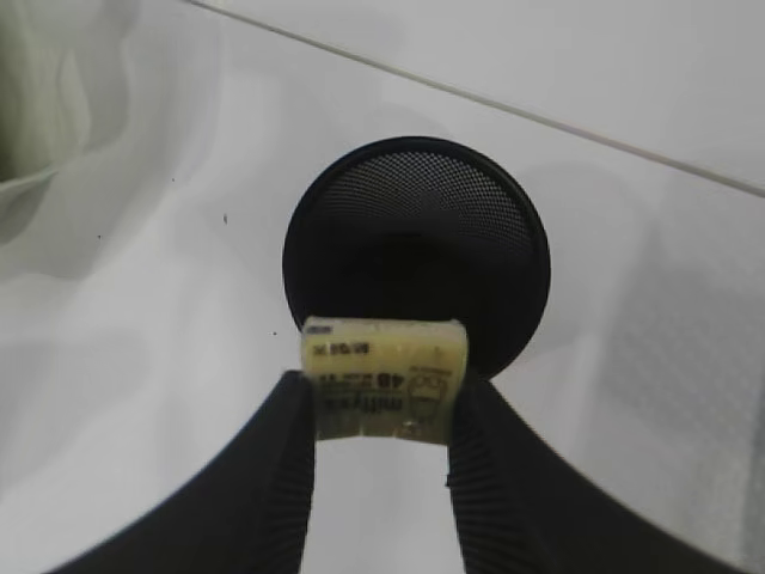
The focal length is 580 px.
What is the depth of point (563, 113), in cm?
30.7
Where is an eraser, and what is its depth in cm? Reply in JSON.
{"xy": [383, 377], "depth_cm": 11.2}
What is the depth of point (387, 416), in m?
0.12
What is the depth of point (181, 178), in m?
0.30
